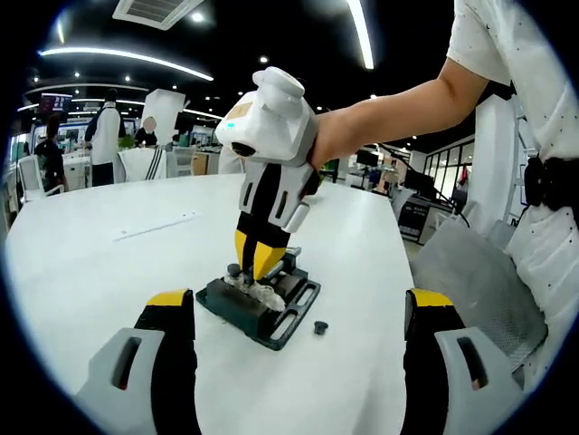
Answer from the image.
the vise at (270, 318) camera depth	19.6 cm
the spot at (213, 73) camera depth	362.0 cm
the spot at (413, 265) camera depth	41.9 cm
